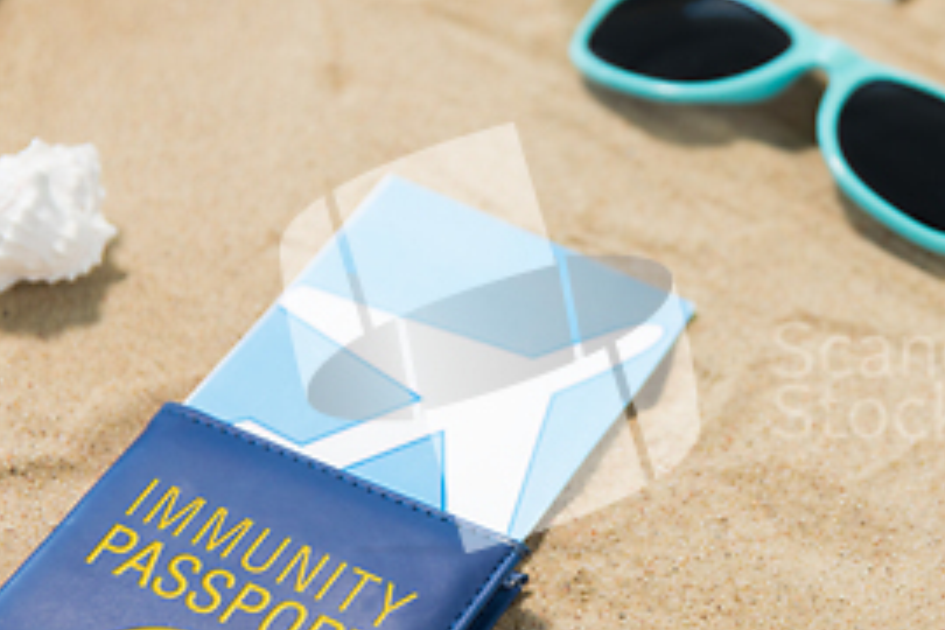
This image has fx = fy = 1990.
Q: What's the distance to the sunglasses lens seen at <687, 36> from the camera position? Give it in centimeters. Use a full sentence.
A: Seen from the camera, the sunglasses lens seen at <687, 36> lies at a depth of 57.5cm.
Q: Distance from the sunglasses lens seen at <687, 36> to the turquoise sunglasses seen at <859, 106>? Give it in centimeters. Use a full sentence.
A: The vector from the turquoise sunglasses seen at <859, 106> to the sunglasses lens seen at <687, 36> has a length of 5.6cm.
